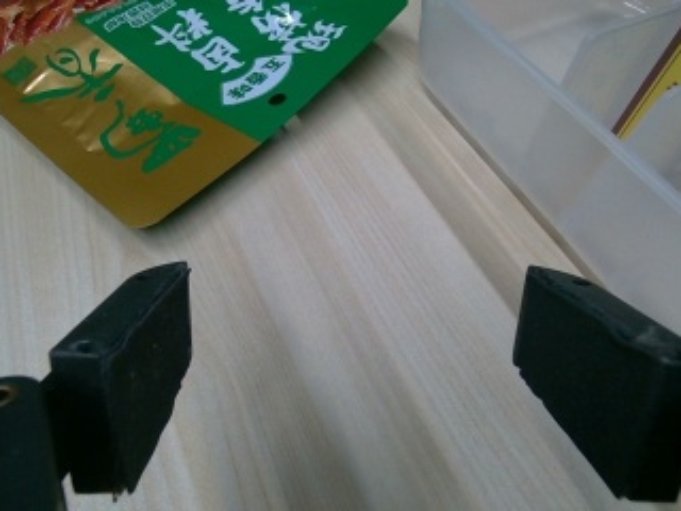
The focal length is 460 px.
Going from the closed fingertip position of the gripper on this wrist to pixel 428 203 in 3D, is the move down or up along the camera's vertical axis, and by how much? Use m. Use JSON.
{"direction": "up", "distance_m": 0.026}

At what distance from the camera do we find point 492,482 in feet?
0.42

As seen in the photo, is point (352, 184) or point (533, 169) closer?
point (533, 169)

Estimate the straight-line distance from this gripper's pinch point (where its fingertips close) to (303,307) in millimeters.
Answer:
45

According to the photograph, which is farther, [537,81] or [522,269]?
[522,269]

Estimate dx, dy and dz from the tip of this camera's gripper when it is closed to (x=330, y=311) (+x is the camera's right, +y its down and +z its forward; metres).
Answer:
(-0.004, 0.012, 0.041)

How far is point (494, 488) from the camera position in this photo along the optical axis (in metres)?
0.13

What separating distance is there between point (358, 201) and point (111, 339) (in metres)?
0.13

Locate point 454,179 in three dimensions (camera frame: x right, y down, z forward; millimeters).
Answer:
(44, -30, 185)

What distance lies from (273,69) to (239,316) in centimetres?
11.9

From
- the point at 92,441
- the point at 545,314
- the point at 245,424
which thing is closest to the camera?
the point at 92,441

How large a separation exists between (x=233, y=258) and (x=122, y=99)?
99 millimetres

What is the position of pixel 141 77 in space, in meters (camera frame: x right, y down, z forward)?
(-0.091, -0.082, 0.206)

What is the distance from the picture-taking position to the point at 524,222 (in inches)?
6.89

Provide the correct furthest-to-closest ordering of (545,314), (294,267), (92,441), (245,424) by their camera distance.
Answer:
(294,267) > (245,424) > (545,314) > (92,441)

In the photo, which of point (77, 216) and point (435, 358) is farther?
point (77, 216)

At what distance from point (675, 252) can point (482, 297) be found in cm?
5.4

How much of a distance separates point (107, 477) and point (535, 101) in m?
0.15

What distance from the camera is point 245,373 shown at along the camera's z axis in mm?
142

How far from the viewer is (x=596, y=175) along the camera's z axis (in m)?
0.14

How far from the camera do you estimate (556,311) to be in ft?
0.29

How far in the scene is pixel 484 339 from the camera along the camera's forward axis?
0.15 metres

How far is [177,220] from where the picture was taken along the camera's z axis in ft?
0.56

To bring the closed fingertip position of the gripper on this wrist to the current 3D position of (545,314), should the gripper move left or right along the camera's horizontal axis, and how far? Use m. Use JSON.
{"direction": "right", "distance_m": 0.038}

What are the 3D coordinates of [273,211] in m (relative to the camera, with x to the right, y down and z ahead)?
(-0.026, -0.017, 0.175)

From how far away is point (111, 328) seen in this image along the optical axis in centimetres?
6.7

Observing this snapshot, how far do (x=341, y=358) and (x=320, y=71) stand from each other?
0.428ft
